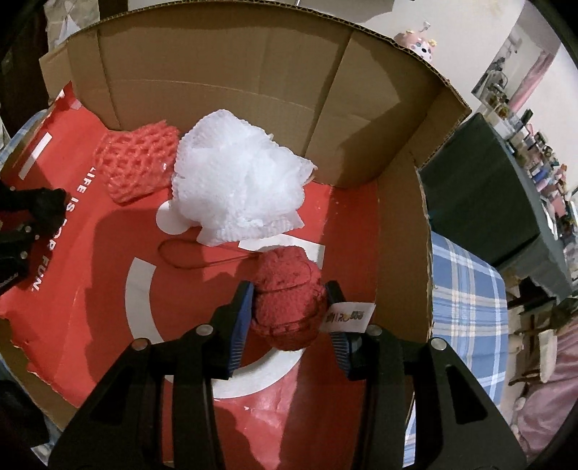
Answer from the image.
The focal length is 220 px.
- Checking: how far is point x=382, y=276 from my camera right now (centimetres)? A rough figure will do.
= 13
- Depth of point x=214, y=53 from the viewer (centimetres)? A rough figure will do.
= 11
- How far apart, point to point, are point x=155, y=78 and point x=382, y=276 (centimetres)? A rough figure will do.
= 23
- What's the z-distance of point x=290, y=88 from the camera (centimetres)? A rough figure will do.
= 13
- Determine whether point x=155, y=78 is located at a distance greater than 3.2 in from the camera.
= yes
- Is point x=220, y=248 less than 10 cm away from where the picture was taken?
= no
